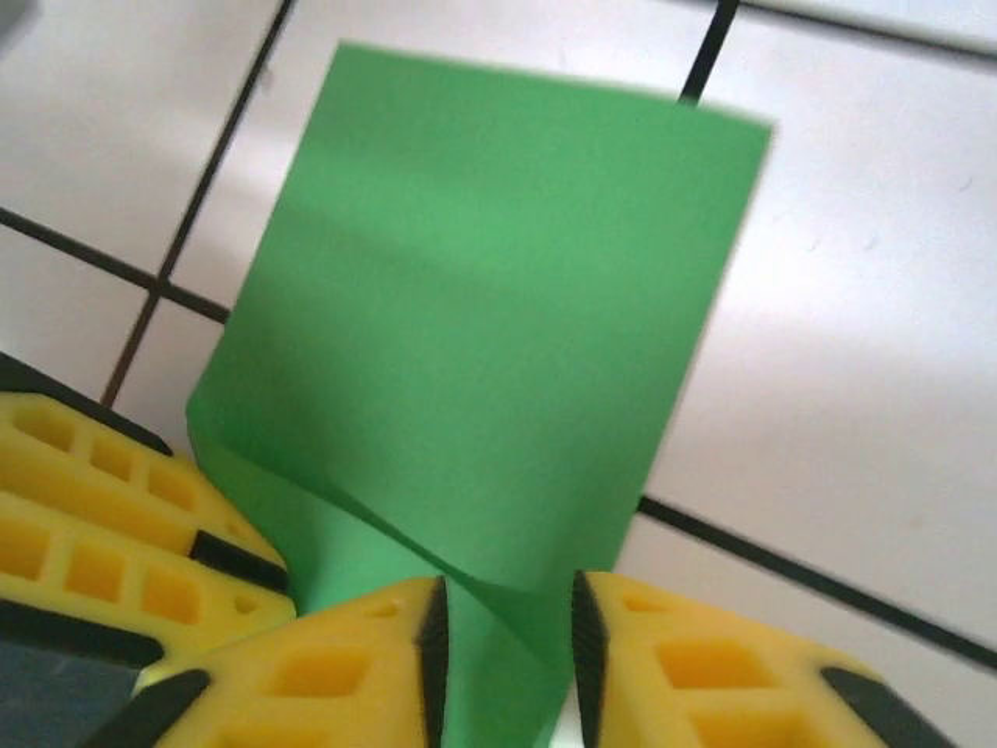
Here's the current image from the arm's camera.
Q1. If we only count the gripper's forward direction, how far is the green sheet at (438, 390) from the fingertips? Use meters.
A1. Approximately 0.044 meters.

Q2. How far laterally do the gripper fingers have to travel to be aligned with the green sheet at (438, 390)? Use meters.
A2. 0.014 meters left.

